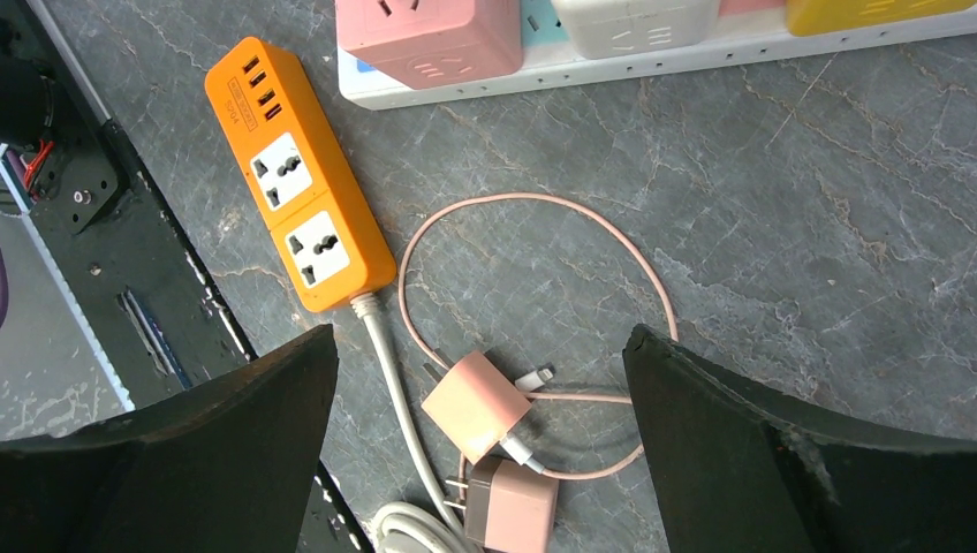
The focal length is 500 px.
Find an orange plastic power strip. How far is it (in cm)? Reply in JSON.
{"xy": [310, 201], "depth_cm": 27.4}
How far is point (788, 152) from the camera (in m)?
0.224
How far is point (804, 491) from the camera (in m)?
0.066
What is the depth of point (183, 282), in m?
0.350
